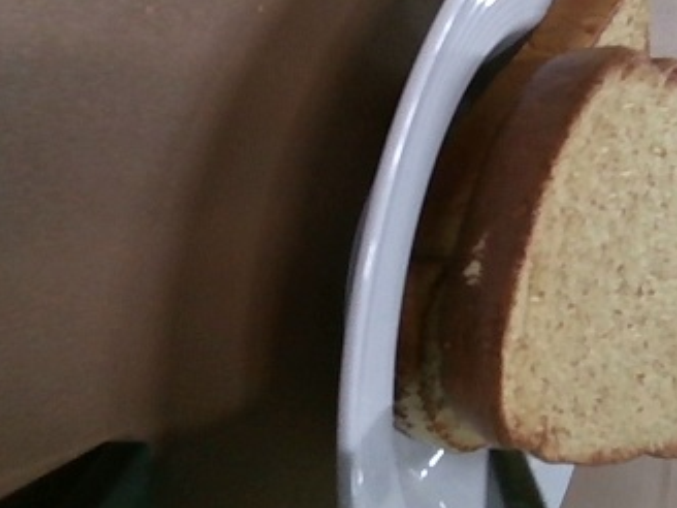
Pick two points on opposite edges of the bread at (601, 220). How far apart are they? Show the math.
True size ~ 10.1 cm
Edge pixels: (536, 456), (647, 58)
Apparent size = sqrt((647 - 536)**2 + (456 - 58)**2) = 413 px
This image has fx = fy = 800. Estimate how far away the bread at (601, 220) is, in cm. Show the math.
Distance = focal length * true size / apparent size = 800 * 10.1 / 413 = 19.6 cm
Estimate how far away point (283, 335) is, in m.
0.188
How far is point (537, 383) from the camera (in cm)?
18.9
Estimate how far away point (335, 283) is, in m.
0.203
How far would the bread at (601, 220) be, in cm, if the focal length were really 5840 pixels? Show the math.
Distance = focal length * true size / apparent size = 5840 * 10.1 / 413 = 142.8 cm
